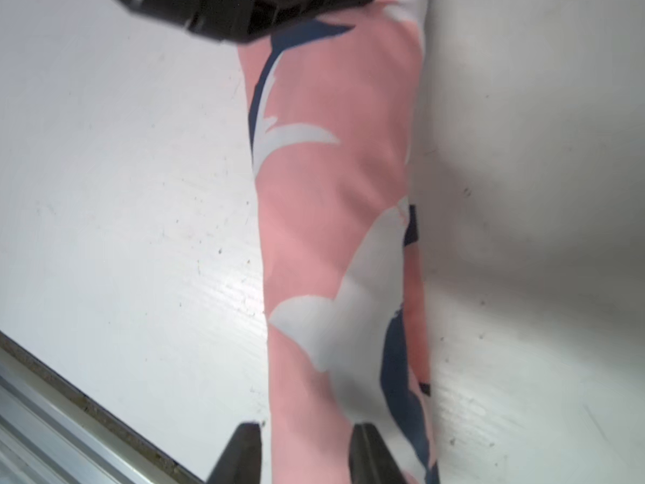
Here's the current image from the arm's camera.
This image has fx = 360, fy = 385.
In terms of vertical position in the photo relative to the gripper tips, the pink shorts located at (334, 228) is further up.
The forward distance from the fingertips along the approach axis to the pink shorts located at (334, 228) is 0.047 meters.
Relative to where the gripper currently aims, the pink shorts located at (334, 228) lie 0.010 meters right and 0.036 meters up.
